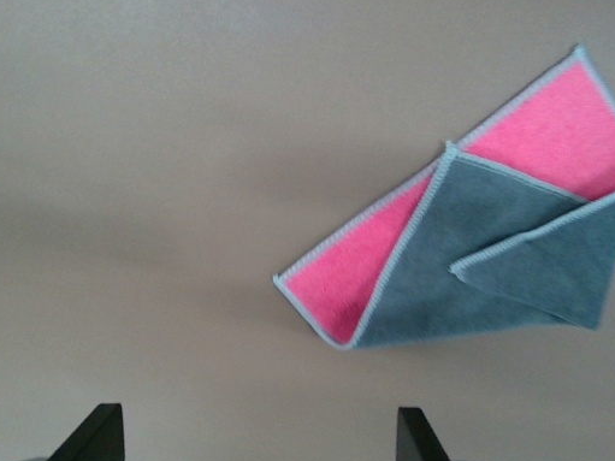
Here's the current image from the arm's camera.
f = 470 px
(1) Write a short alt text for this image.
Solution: A crumpled two-sided cloth on a plain surface below a robot gripper.
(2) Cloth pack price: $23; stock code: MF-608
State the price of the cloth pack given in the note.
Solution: $23
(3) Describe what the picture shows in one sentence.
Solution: A folded two-tone cloth, pink on one side and grey-blue on the other, lies on a plain greyish-beige surface, with two dark gripper tips visible at the bottom edge.
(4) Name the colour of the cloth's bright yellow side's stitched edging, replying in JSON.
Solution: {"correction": "The cloth has no bright yellow side; its bright side is pink.", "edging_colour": "light grey-blue"}
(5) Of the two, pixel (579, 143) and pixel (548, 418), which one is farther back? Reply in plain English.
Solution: Of pixel (579, 143) and pixel (548, 418), the one with the larger depth is pixel (548, 418).
